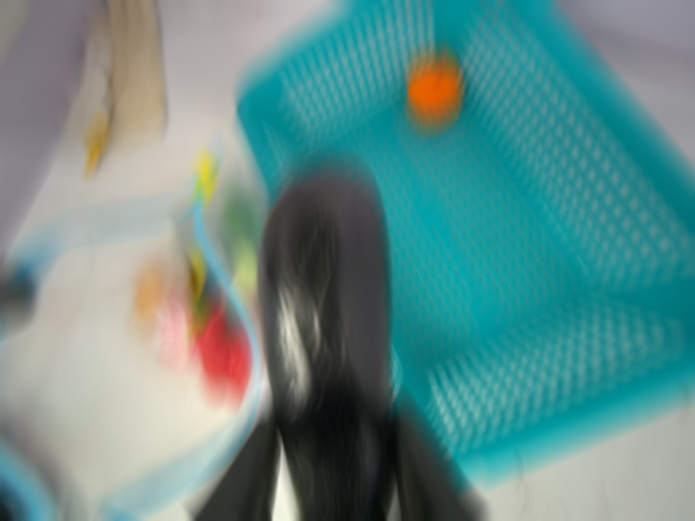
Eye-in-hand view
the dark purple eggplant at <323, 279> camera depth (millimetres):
76
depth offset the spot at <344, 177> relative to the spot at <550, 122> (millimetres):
-176
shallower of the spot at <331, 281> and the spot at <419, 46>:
spot at <331, 281>
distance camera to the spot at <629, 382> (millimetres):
192
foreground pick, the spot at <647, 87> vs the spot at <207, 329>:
spot at <207, 329>
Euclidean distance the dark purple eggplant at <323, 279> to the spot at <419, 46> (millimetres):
333
